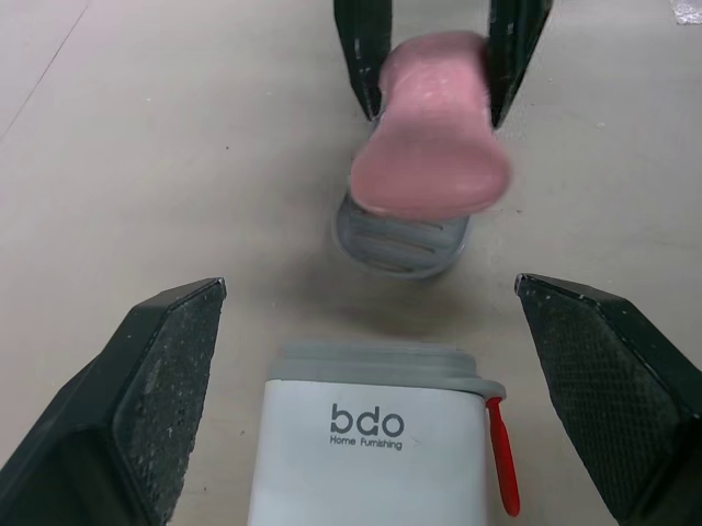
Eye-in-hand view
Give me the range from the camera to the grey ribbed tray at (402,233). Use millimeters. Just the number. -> 177
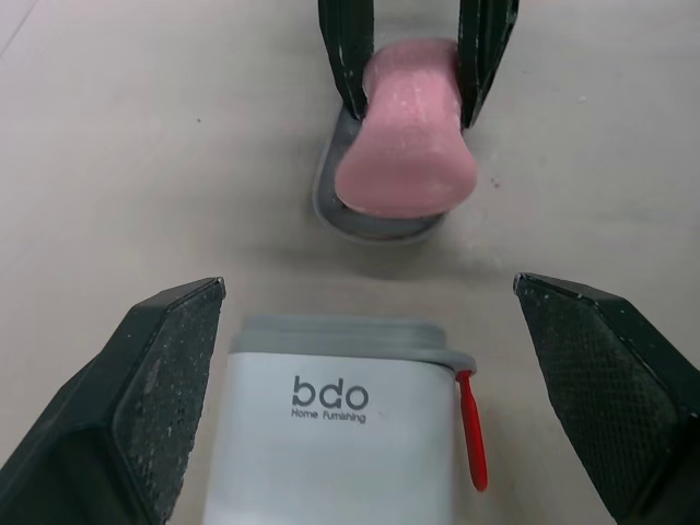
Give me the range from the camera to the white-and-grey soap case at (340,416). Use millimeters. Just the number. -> 107
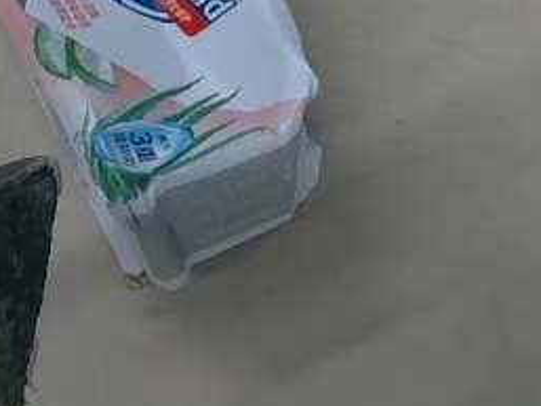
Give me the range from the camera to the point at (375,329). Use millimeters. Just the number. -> 167
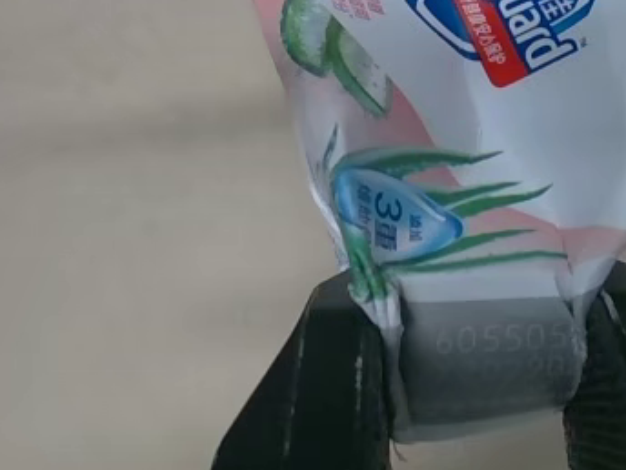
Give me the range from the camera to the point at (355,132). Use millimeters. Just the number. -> 87
